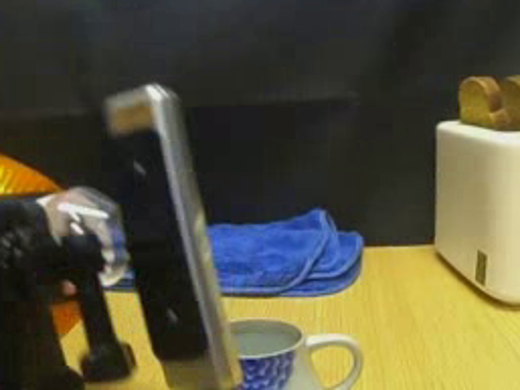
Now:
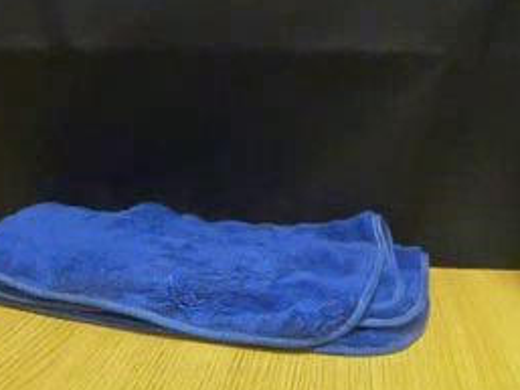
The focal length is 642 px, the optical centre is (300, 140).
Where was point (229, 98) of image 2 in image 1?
[214, 138]
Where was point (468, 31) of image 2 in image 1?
[374, 78]
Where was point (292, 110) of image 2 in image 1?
[258, 143]
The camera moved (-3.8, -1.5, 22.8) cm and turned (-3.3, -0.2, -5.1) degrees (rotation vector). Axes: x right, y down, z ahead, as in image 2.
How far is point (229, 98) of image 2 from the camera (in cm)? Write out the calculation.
Match in image 1: (214, 138)
Lens distortion: too large to triangulate
Depth by eye ≈ 50.2 cm
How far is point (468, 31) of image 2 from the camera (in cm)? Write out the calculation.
Match in image 1: (374, 78)
Lens distortion: too large to triangulate
Depth by eye ≈ 49.0 cm
